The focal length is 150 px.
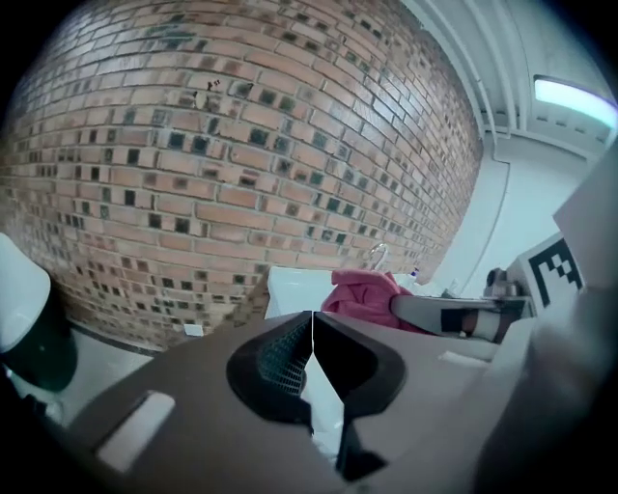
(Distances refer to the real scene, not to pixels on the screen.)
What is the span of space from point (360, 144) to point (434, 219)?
2.776ft

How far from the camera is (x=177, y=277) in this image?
409mm

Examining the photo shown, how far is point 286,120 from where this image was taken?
334mm

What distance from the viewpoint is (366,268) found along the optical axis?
0.768 metres

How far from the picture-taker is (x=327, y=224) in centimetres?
54.5

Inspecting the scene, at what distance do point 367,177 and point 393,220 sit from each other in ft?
0.977

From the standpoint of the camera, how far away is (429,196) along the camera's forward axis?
0.722m

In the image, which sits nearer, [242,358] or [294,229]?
[242,358]

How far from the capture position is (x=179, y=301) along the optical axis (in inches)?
17.58

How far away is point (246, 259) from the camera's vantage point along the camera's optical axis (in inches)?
19.13

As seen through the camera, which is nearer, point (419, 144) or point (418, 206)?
point (419, 144)

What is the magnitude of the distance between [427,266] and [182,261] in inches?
68.33

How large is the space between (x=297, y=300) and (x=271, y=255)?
0.191m

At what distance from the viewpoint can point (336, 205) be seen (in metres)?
0.522

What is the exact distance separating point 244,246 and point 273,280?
15.9cm

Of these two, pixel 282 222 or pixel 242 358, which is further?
pixel 282 222

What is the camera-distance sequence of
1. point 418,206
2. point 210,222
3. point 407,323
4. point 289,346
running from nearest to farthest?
1. point 289,346
2. point 407,323
3. point 210,222
4. point 418,206

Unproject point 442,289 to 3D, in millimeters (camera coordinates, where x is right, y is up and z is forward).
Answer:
(1455, -500, 1233)

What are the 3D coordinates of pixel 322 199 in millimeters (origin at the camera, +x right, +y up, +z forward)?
(42, 157, 490)

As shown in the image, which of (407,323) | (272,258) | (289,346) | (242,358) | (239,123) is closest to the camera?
(242,358)

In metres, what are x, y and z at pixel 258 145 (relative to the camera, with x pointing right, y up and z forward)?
(-0.142, 0.273, 0.343)

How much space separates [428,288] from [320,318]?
161.8 centimetres

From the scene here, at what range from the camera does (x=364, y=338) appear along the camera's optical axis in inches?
2.60
